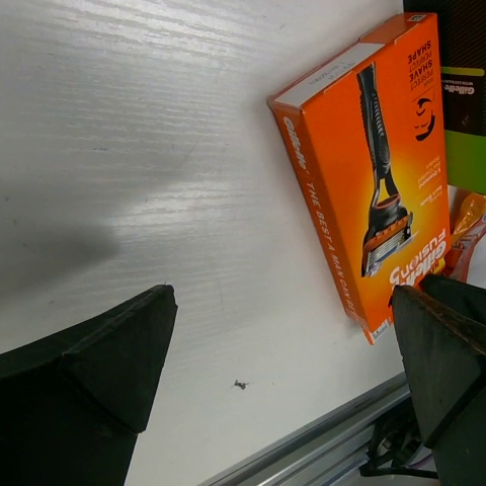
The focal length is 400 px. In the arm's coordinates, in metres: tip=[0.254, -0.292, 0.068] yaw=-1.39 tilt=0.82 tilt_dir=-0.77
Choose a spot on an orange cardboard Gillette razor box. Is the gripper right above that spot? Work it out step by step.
Orange cardboard Gillette razor box: pixel (361, 122)
Where the gripper would land: (207, 243)
Error right in the image ≈ 0.074 m
Error up in the image ≈ 0.050 m
Image right, in the arm's axes = (cos(yaw), sin(yaw)) = (cos(-1.39), sin(-1.39)) = (0.180, -0.984)
Image up, in the arm's axes = (-sin(yaw), cos(yaw)) = (0.984, 0.180)
Move = error right × image right + error up × image up = 0.074 × (0.180, -0.984) + 0.050 × (0.984, 0.180) = (0.063, -0.064) m
New position = tip + move = (0.254, -0.292) + (0.063, -0.064) = (0.317, -0.356) m
Distance to move = √(0.063² + (-0.064)²) = 0.090 m
Lined up (within 0.02 m)? 0.090 ≥ 0.02, so no
